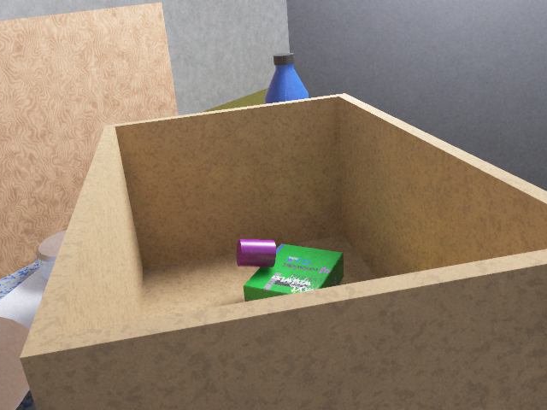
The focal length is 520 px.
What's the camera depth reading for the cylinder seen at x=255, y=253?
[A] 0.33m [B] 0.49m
B
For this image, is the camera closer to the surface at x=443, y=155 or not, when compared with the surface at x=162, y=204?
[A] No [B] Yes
B
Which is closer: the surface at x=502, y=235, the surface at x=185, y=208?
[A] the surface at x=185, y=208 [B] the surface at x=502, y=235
B
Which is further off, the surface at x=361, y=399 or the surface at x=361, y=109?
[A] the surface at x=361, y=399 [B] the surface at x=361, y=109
B
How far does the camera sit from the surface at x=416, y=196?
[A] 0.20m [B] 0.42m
B
